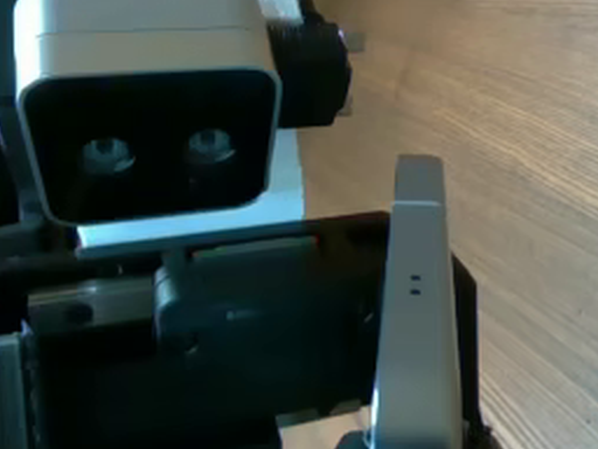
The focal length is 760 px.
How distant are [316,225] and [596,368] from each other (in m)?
0.257

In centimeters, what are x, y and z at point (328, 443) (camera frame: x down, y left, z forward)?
(17.2, -2.6, 61.2)

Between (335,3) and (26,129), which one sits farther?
(335,3)

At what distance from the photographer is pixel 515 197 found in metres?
0.471

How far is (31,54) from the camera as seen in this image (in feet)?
0.419

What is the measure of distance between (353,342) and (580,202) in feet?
0.910

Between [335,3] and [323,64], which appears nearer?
[323,64]

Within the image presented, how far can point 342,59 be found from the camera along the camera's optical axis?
14.5 cm

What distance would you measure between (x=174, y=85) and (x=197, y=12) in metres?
0.013

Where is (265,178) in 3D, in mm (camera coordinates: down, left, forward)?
(-9, 6, 155)

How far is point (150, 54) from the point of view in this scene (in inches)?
5.04

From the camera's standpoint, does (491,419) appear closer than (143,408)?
No

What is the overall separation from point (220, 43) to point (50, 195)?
44mm

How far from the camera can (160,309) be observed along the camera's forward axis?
165 millimetres

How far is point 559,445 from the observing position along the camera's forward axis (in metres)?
0.388

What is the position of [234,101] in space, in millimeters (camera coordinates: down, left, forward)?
(-22, 11, 136)

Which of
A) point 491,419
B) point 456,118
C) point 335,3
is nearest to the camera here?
point 491,419

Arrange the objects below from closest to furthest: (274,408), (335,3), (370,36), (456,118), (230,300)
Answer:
(230,300) < (274,408) < (456,118) < (370,36) < (335,3)

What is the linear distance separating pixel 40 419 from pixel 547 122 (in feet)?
1.249

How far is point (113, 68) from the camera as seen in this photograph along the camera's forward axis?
0.127 m

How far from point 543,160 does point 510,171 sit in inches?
1.21

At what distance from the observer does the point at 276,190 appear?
0.182 m

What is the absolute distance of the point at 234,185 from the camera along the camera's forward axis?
0.155 m
